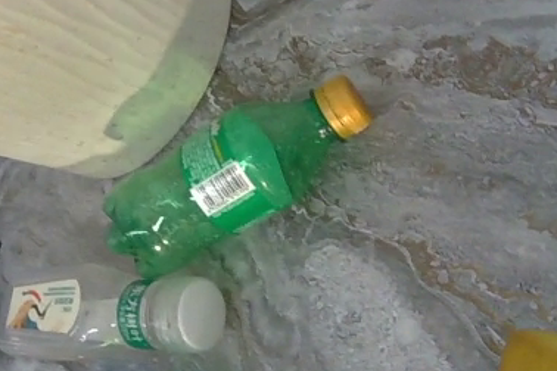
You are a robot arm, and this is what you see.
If I rotate the picture 90 degrees clockwise, is the gripper above or below the yellow-orange cap at x=342, y=105?
above

Which direction, right or left, is a sideways-moving arm going if it passes over the yellow-orange cap at x=342, y=105 before the small white-labelled bottle at x=89, y=311?
left

To stop the small white-labelled bottle at x=89, y=311 from being pushed sideways into the green bottle at x=240, y=171, which side of the small white-labelled bottle at x=89, y=311 should a stopper go on, right or left, as the camera sees it?
right

Sorting the yellow-orange cap at x=342, y=105 and the green bottle at x=240, y=171 by pixel row counted from the top, largest first, which ends up first in the list: the yellow-orange cap at x=342, y=105 or the green bottle at x=240, y=171?
the green bottle

After turning the picture upside down, would the green bottle at x=240, y=171 end up nearer the bottom edge than the small white-labelled bottle at x=89, y=311?
yes

